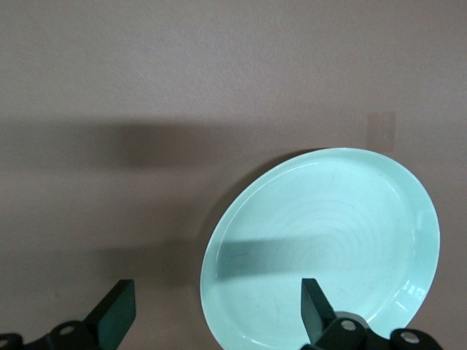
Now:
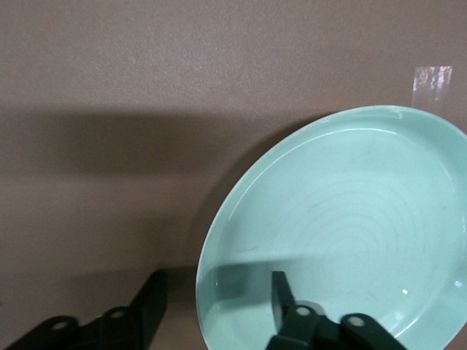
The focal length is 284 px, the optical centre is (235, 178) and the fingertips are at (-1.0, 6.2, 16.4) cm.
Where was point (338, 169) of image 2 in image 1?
[309, 192]
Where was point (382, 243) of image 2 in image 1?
[348, 249]
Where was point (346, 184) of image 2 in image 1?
[315, 203]
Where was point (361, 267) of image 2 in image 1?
[332, 268]
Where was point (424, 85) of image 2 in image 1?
[374, 127]
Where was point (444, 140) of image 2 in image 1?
[389, 169]
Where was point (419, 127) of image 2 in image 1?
[370, 159]
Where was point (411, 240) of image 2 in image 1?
[371, 246]
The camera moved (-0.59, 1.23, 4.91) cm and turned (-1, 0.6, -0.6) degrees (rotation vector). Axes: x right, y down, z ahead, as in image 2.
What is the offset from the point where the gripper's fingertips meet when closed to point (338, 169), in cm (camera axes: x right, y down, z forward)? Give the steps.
Match in image 1: (309, 192)
Lens distortion: small
Corrected for the turn = (309, 192) rotated by (1, -0.6, 0.6) degrees = (306, 188)
Disparity in x = 306 - 338 = -32 px
Pixels from centre = 306 - 235 = 71 px
Depth = (focal length * move right - pixels from centre * move ahead) / disparity = (284 * (-0.59) - 71 * 4.91) / (-32) = (-167.56 - 348.61) / (-32) = -516.17 / (-32) = 16.1 cm
Right of the camera = (x - centre x) * depth / focal length = (338 - 235) * 16.1 / 284 = 5.8 cm
Down from the camera = (y - centre y) * depth / focal length = (169 - 178) * 16.1 / 284 = -0.5 cm
From the fingertips = (right, down, depth) - fingertips = (5.8, -0.5, 16.1) - (-1.0, 6.2, 16.4) = (6.8, -6.7, -0.3) cm
Between the fingers? no
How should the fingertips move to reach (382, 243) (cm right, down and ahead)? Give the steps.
Match in image 1: (348, 249)
Lens distortion: small
Corrected for the turn = (348, 249) rotated by (1, -0.6, 0.6) degrees = (343, 245)
Disparity in x = 343 - 382 = -39 px
Pixels from centre = 343 - 235 = 108 px
Depth = (focal length * move right - pixels from centre * move ahead) / disparity = (284 * (-0.59) - 108 * 4.91) / (-39) = (-167.56 - 530.28) / (-39) = -697.84 / (-39) = 17.9 cm
Right of the camera ≈ 9.4 cm
Down from the camera ≈ 4.2 cm
From the fingertips = (right, down, depth) - fingertips = (9.4, 4.2, 17.9) - (-1.0, 6.2, 16.4) = (10.4, -2.0, 1.5) cm
Between the fingers? no
